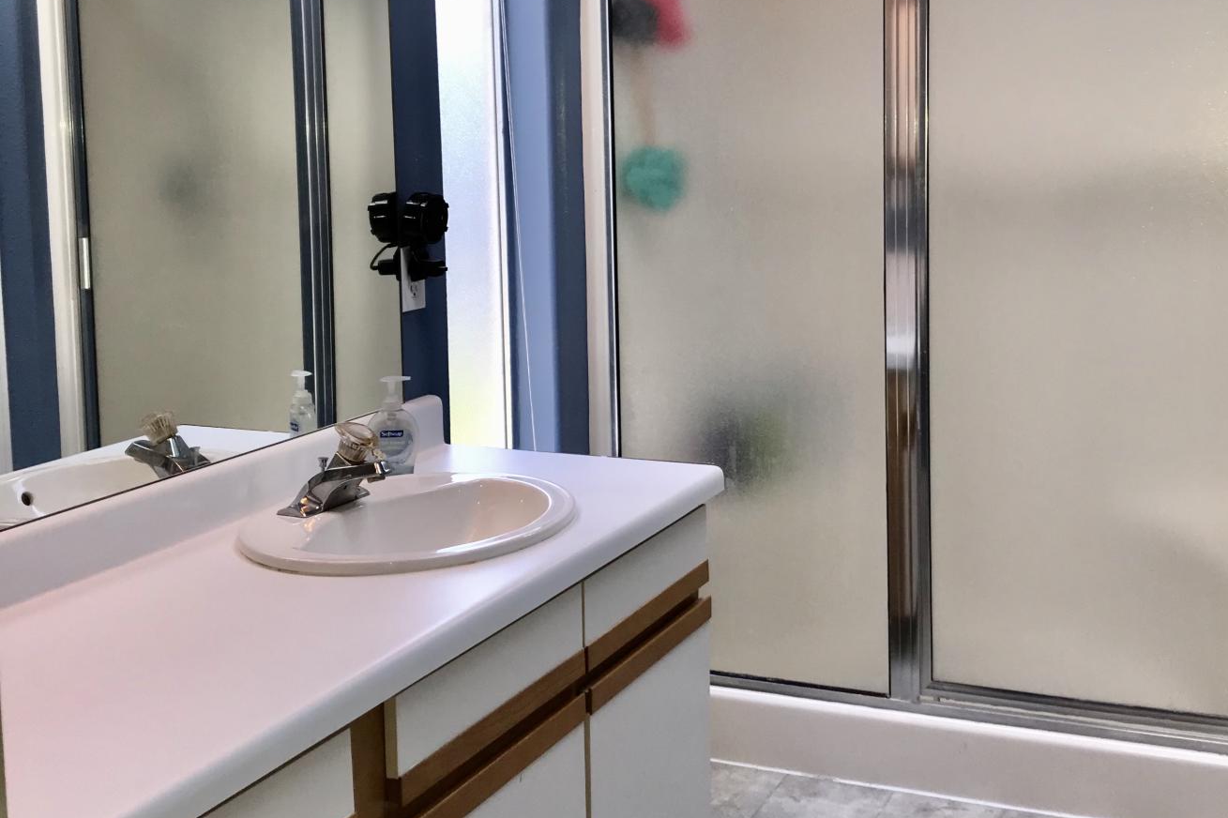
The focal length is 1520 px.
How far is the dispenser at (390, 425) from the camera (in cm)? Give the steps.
Endpoints: (385, 377), (401, 474)
Real size ~ 16.9 cm
Size in pixels = sqrt((401 - 385)**2 + (474 - 377)**2) = 98 px
Depth = focal length * real size / size in pixels = 1520 * 16.9 / 98 = 262.1 cm
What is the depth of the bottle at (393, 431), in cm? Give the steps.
Endpoints: (385, 377), (401, 475)
Real size ~ 17.0 cm
Size in pixels = sqrt((401 - 385)**2 + (475 - 377)**2) = 99 px
Depth = focal length * real size / size in pixels = 1520 * 17.0 / 99 = 261.0 cm
